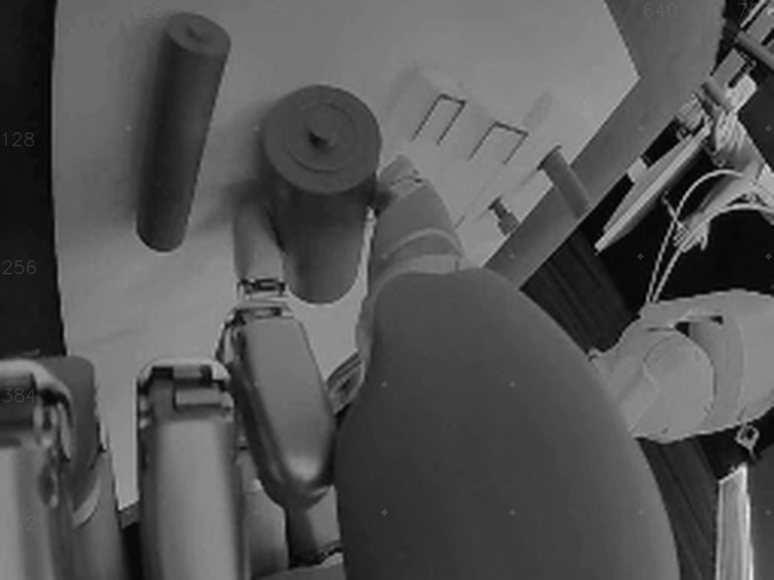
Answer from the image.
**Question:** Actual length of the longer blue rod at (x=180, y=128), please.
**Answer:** 1.9 in

